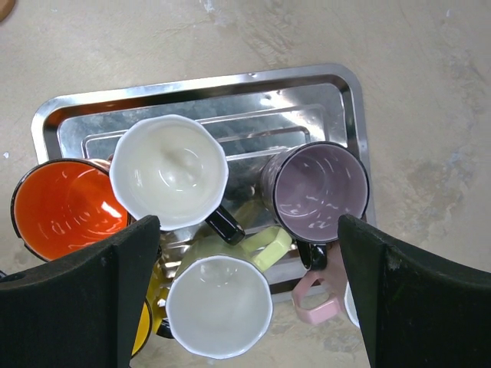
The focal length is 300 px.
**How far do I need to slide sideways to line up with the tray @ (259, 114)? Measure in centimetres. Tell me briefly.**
Close to 1.1 centimeters right.

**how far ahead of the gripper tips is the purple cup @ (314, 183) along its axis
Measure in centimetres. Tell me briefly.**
It's 13.7 centimeters.

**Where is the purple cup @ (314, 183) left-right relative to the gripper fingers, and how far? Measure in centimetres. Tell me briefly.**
7.4 centimeters right or so.

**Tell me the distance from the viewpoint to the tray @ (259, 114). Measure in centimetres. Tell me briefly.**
It's 33.6 centimeters away.

